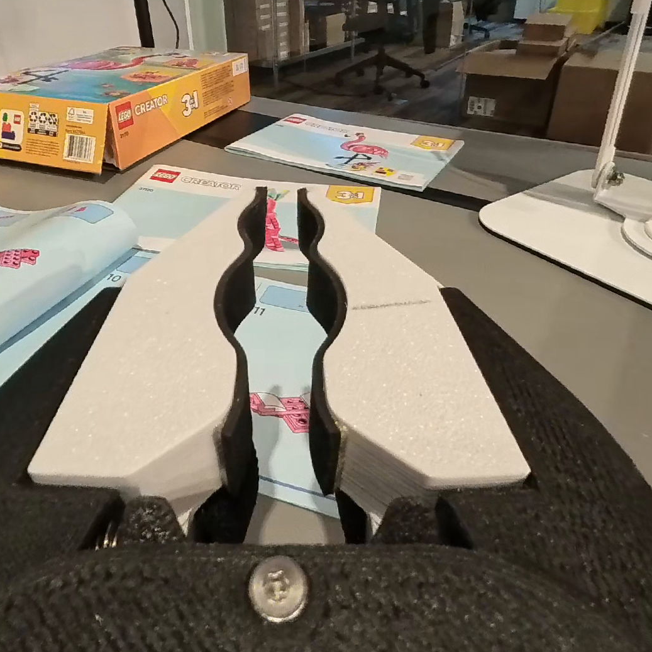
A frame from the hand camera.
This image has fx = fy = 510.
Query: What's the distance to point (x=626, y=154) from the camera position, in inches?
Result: 93.6
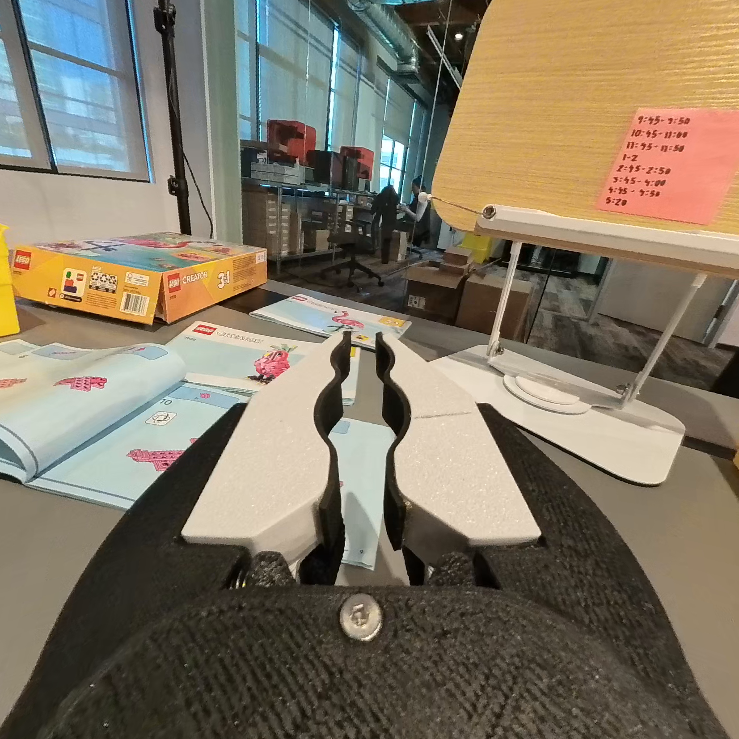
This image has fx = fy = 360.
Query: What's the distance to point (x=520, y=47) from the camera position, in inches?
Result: 12.9
